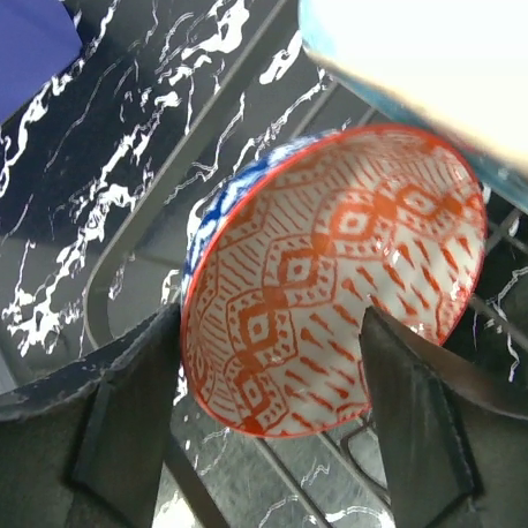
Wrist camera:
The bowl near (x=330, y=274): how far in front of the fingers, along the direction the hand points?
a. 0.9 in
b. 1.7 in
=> a
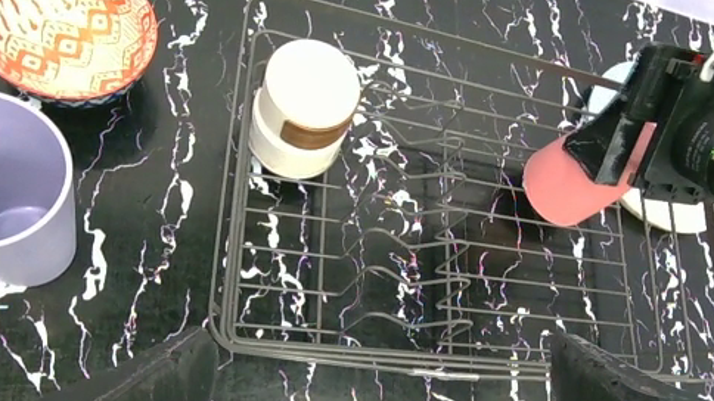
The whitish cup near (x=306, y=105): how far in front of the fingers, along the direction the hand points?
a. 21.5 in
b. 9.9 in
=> b
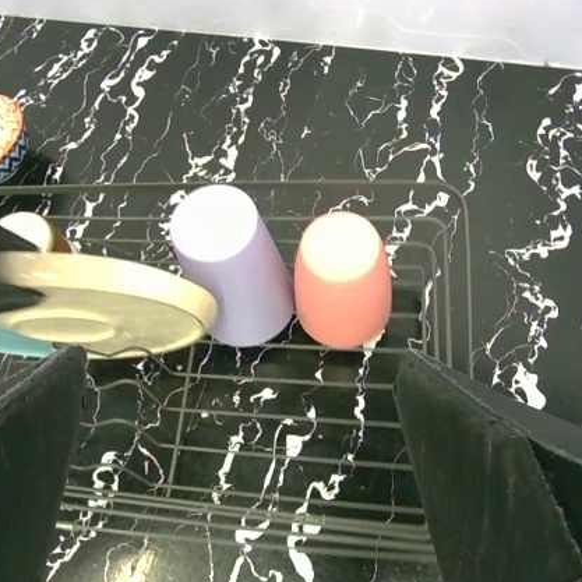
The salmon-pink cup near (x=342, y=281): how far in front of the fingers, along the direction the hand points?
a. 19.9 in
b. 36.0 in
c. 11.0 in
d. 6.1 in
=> d
